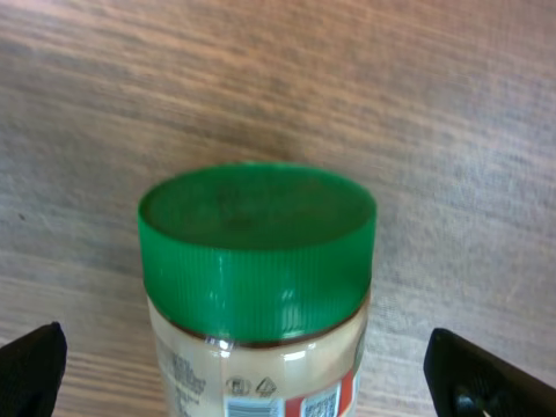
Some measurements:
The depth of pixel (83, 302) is 154 mm.
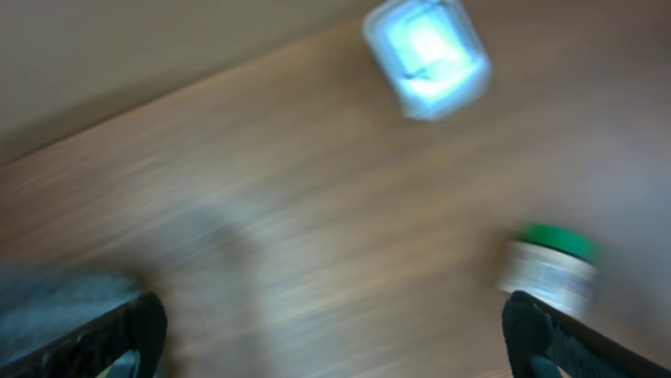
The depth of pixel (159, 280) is 472 mm.
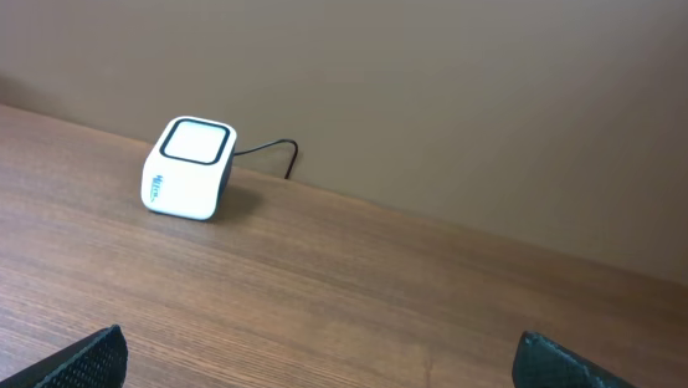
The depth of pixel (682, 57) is 504 mm.
